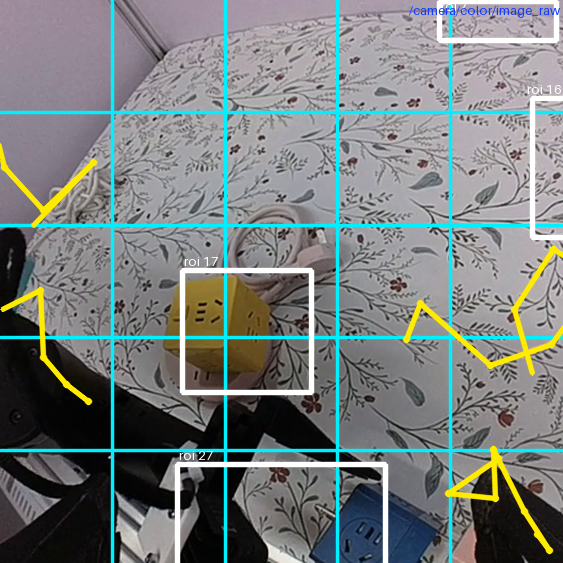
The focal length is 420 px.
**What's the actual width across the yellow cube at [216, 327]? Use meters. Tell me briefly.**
Somewhere near 0.082 m.

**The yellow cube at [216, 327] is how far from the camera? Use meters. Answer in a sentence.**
I'd estimate 0.296 m.

